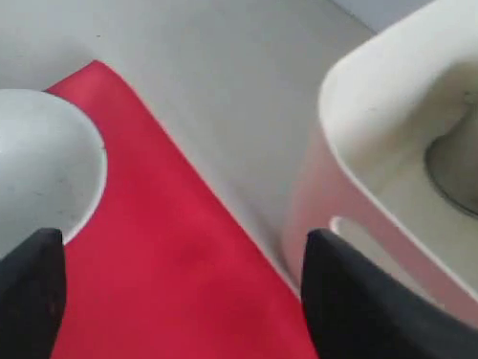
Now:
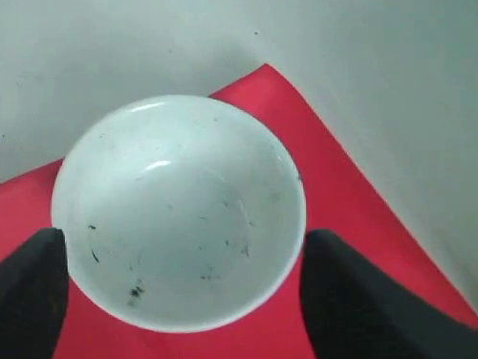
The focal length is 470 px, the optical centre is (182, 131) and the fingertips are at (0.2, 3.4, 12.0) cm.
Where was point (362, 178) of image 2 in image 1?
[175, 149]
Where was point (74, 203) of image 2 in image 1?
out of view
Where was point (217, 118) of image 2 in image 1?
[40, 106]
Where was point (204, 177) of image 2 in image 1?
[40, 160]
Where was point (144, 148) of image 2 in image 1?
out of view
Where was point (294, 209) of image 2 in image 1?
[99, 173]
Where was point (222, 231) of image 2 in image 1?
[56, 203]
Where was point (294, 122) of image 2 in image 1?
[121, 107]
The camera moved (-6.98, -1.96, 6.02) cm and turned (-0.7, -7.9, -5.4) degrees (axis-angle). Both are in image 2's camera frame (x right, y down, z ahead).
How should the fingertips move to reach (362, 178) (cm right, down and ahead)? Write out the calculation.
Same point in image 1: (175, 149)
Lens distortion: small
Corrected for the turn = (175, 149) rotated by (0.7, 7.9, 5.4) degrees = (239, 146)
Parallax in x = 239 - 362 = -123 px
Pixels from centre = 239 - 182 = 57 px
Depth = (focal length * move right - pixels from centre * move ahead) / parallax = (470 * (-6.98) - 57 * 6.02) / (-123) = (-3280.6 - 343.14) / (-123) = -3623.74 / (-123) = 29.5 cm
Right of the camera = (x - centre x) * depth / focal length = (362 - 182) * 29.5 / 470 = 11.3 cm
Down from the camera = (y - centre y) * depth / focal length = (178 - 131) * 29.5 / 470 = 3.0 cm
Offset = (right, down, depth) - fingertips = (11.3, 3.0, 29.5) - (0.2, 3.4, 12.0) = (11.1, -0.4, 17.5) cm
If I closed now, would that point be between the fingertips? no
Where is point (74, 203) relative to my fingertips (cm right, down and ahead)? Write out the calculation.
Same point in image 1: out of view, so can't triangulate
Depth by eye: about 25.3 cm
Right of the camera = (x - centre x) * depth / focal length = (74 - 182) * 25.3 / 470 = -5.8 cm
Down from the camera = (y - centre y) * depth / focal length = (203 - 131) * 25.3 / 470 = 3.9 cm
Offset = (right, down, depth) - fingertips = (-5.8, 3.9, 25.3) - (0.2, 3.4, 12.0) = (-6.0, 0.5, 13.3) cm
If I closed now, would that point be between the fingertips? no
